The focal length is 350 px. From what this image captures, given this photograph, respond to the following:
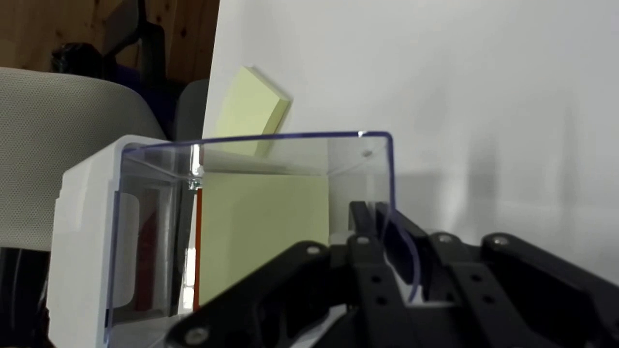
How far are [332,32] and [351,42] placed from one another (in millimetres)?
23

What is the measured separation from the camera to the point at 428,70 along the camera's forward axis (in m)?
0.197

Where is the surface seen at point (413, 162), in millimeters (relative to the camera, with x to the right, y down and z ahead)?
(56, -8, 197)

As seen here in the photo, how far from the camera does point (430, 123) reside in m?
0.192

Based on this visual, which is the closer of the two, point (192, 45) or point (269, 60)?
point (269, 60)

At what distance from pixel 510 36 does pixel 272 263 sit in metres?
0.152

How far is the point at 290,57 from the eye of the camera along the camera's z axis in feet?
0.950

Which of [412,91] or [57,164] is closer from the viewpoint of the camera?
[412,91]

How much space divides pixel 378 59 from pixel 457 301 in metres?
0.170

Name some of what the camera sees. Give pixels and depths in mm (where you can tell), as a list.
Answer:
- desk (507,87): 166 mm
- thin red strip (198,232)
- white box (81,232)
- pale yellow square (266,213)

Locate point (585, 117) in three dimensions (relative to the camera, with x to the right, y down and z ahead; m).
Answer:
(0.110, -0.024, 0.143)

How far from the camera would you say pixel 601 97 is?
0.140 metres

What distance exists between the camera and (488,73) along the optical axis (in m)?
0.173

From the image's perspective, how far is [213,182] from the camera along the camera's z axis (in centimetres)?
20.8

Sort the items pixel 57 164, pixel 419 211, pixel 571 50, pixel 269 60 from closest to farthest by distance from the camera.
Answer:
pixel 571 50 < pixel 419 211 < pixel 269 60 < pixel 57 164

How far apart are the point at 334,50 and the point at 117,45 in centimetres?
83.4

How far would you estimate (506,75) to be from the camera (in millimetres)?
167

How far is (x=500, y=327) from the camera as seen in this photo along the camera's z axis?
7.6 centimetres
